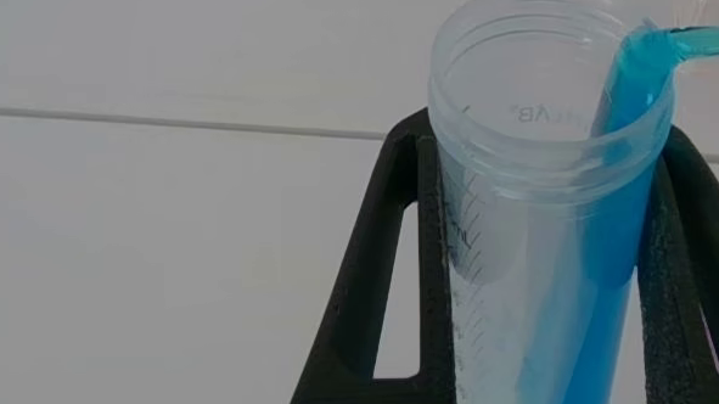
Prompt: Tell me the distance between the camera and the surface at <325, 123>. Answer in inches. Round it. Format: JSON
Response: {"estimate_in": 18}

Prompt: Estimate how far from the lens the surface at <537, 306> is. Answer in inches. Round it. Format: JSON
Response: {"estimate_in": 5}

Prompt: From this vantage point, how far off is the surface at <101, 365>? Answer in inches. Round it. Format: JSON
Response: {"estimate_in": 16}

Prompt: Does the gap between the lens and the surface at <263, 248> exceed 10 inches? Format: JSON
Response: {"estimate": true}

